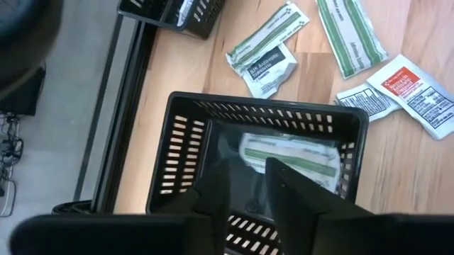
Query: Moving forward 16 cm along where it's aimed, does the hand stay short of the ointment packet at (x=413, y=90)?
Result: no
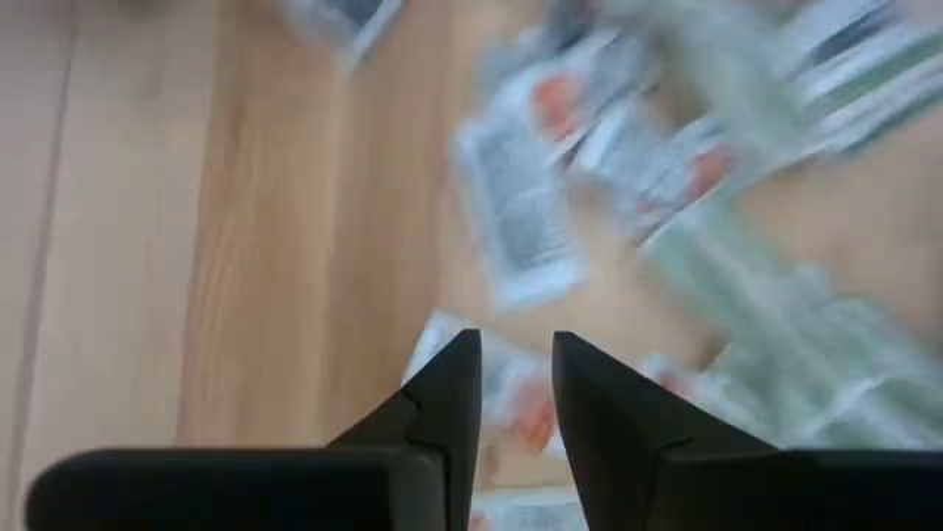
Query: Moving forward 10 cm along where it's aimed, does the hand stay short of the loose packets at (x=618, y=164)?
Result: no
